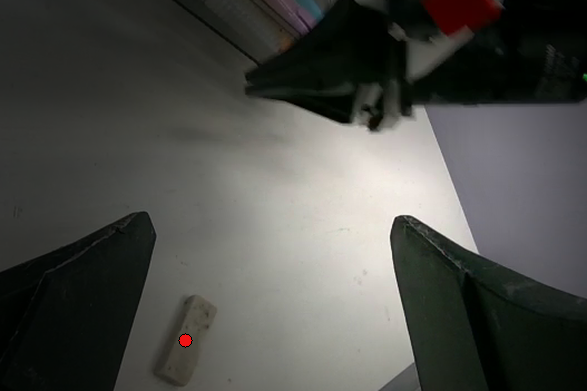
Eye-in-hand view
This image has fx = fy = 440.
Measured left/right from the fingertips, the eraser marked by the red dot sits 0.059 metres left.
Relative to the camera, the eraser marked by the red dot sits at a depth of 0.278 metres.
